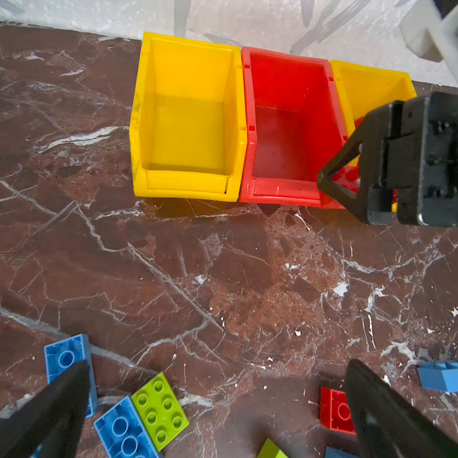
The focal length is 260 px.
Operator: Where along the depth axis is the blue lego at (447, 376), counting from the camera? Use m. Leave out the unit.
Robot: 0.269
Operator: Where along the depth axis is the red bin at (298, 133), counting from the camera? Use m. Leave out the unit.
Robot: 0.392
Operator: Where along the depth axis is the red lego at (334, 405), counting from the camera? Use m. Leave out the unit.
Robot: 0.254
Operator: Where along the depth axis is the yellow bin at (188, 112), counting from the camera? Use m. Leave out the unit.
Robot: 0.374
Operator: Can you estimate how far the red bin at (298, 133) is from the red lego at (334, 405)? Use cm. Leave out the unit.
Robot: 32.8
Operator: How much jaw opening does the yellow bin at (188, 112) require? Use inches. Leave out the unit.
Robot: 4.7
